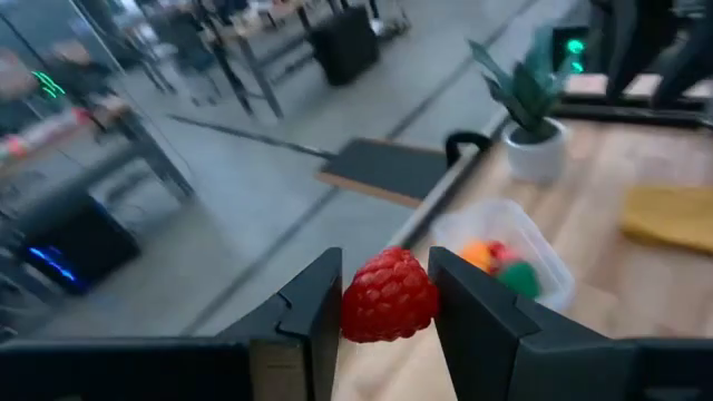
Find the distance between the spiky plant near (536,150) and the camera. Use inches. About 23.4 in.
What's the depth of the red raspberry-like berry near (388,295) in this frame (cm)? About 9.2 cm.
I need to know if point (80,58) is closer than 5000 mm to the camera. Yes.
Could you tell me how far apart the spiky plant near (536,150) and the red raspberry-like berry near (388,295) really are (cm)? About 58.9 cm.
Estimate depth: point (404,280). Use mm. About 94 mm.
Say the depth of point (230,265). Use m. About 2.168 m.
